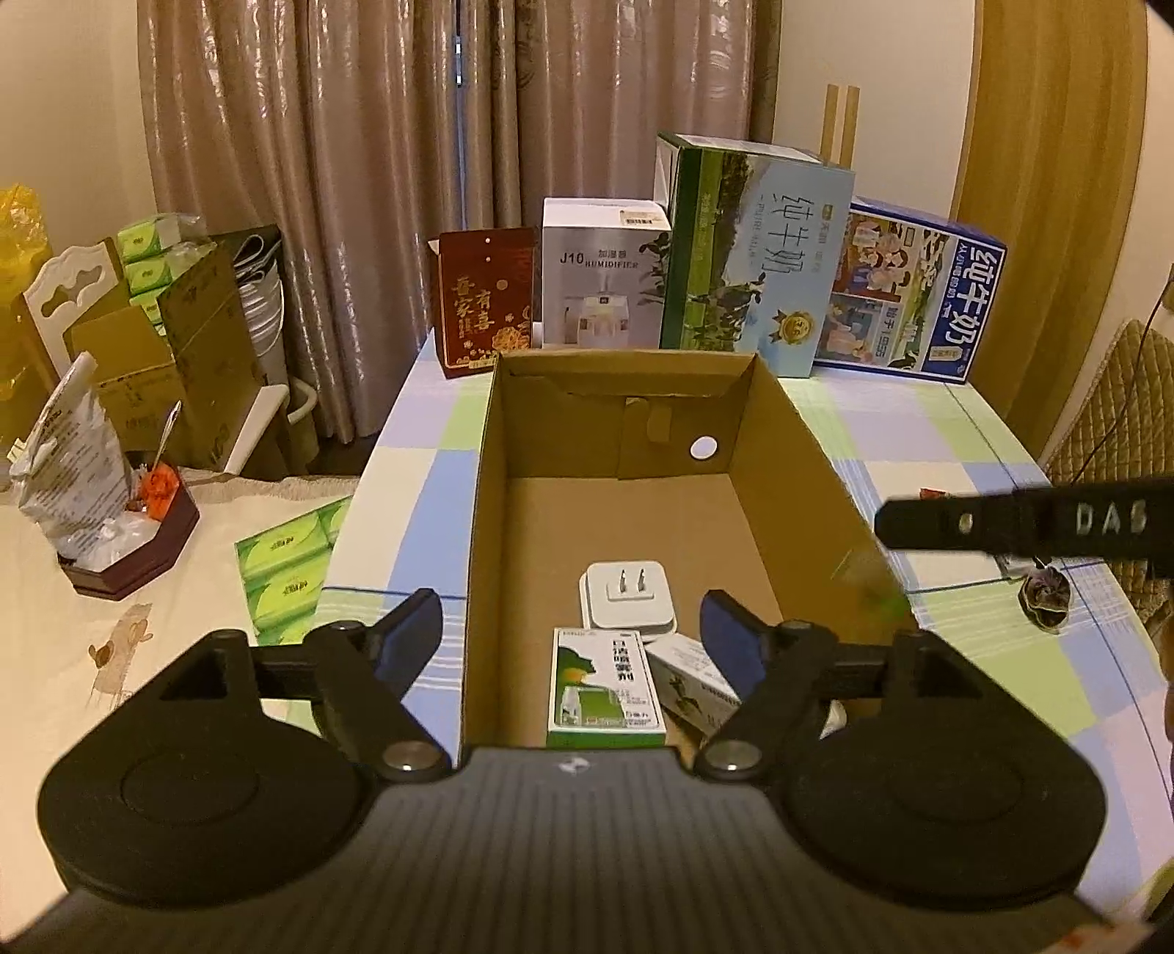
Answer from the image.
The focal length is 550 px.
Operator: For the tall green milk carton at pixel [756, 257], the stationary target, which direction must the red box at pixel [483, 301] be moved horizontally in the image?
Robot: right
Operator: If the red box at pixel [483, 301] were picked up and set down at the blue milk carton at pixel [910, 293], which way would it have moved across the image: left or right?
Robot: right
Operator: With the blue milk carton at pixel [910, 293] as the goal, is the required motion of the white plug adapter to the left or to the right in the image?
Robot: right
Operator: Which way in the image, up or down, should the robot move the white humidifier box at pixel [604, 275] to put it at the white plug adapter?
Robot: down
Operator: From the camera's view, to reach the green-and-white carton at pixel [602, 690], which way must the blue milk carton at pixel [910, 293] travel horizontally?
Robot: left
